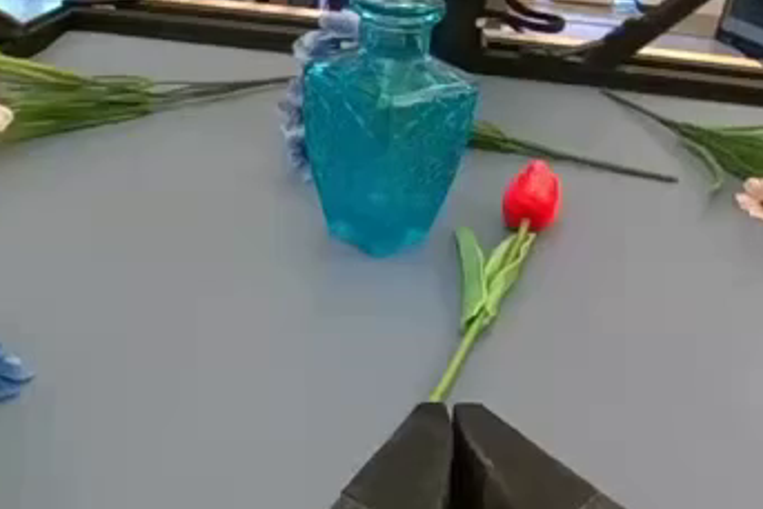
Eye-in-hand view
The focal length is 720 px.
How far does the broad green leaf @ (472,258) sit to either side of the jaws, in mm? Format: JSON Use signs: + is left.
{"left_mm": -36}

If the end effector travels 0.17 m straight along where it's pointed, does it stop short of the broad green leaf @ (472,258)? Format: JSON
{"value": true}

